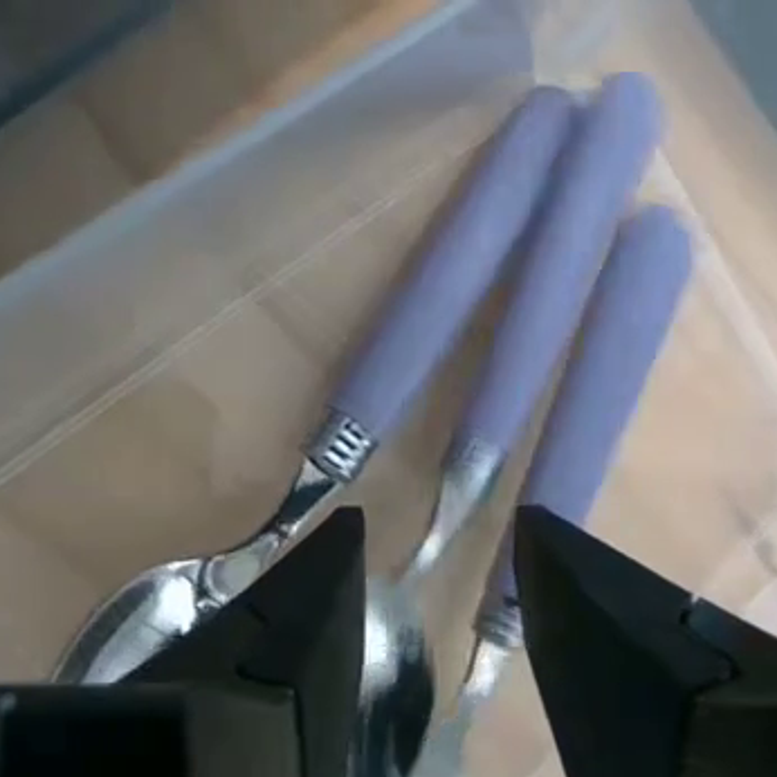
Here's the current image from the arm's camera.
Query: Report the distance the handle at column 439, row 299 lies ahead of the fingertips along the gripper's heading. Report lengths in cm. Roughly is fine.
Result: Roughly 4 cm.
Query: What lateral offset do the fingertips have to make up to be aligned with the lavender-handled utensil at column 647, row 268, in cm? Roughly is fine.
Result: My estimate is 4 cm to the right.
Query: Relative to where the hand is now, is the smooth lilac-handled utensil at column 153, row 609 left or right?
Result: I'd say left.
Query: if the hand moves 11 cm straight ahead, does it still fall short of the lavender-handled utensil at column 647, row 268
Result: no
